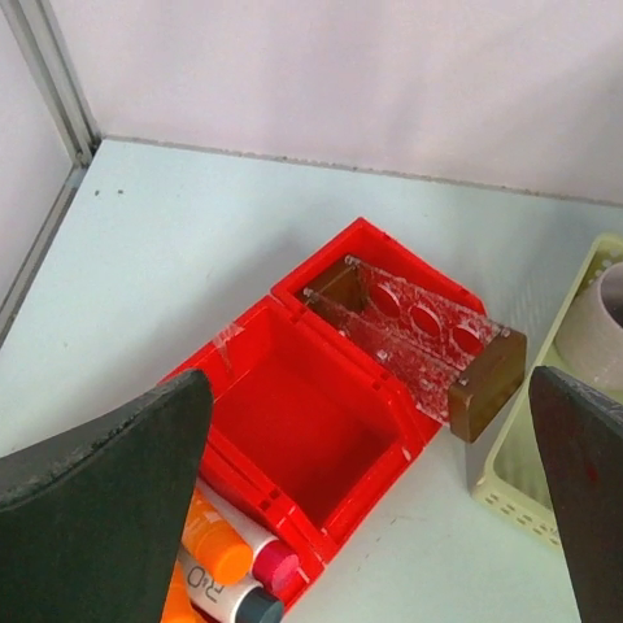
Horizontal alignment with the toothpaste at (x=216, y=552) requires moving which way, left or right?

Left.

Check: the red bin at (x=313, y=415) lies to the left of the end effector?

Yes.

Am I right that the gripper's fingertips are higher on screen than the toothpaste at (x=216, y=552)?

Yes.

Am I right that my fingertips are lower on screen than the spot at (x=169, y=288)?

Yes.

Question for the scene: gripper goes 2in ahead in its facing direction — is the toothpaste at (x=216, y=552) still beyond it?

No.

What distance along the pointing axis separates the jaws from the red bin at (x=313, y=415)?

About 16.9cm.

